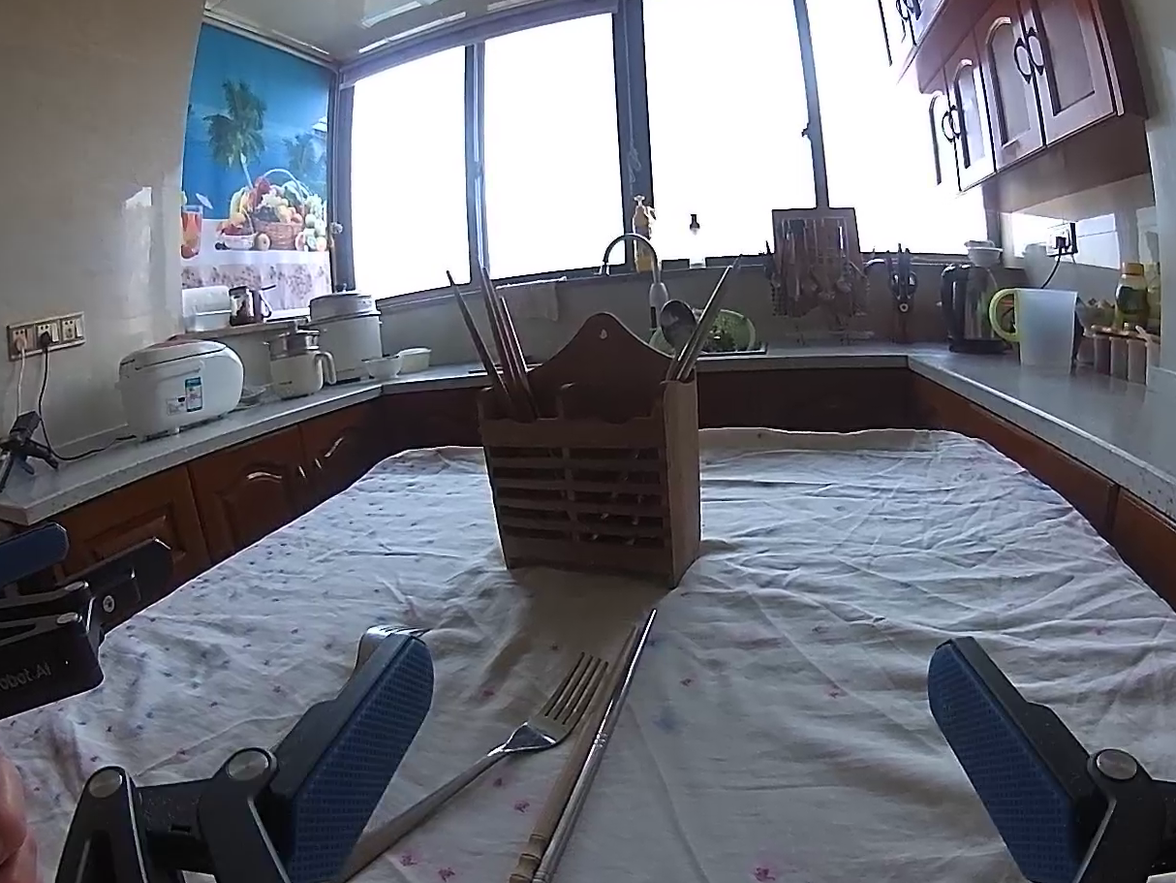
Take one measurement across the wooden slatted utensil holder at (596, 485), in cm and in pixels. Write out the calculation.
Real size ~ 19.0 cm
Edge pixels: (589, 317), (589, 569)
Apparent size = 569 - 317 = 252 px
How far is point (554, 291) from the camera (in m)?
1.96
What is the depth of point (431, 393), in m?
1.54
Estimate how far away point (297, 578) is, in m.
0.43
